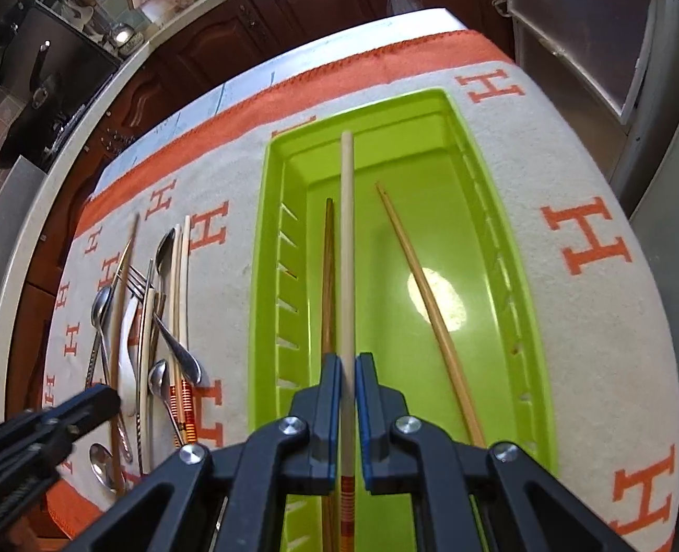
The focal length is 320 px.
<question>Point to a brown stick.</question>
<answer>(328, 275)</answer>
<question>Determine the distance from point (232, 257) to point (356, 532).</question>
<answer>Around 200 millimetres</answer>
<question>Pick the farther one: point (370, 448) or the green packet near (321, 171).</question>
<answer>No green packet in this image</answer>
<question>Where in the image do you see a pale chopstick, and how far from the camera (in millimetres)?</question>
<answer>(348, 243), 137 millimetres</answer>
